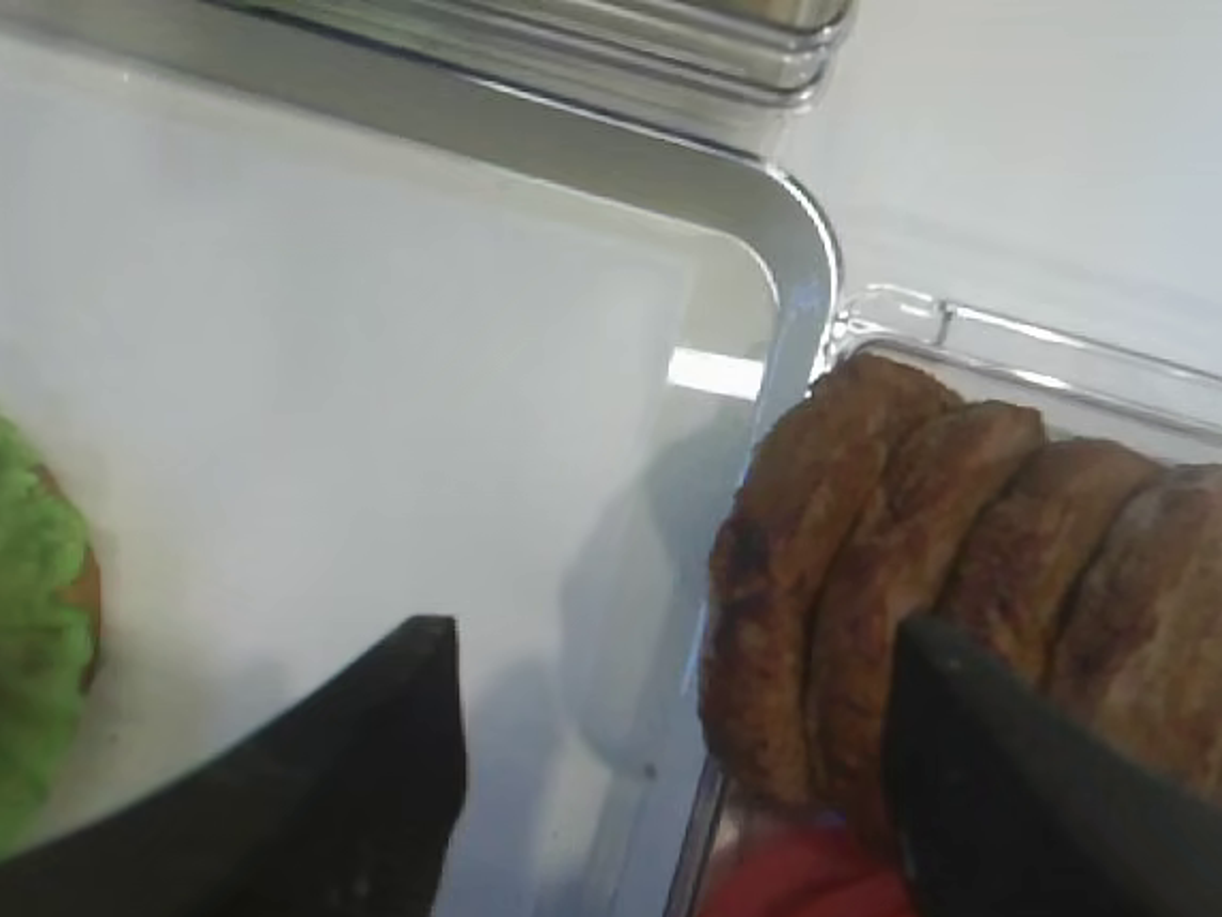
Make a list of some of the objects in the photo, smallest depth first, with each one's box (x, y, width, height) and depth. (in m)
brown burger patty: [701, 355, 258, 451]; 0.171 m
brown burger patty: [805, 402, 240, 434]; 0.175 m
brown burger patty: [938, 438, 220, 246]; 0.180 m

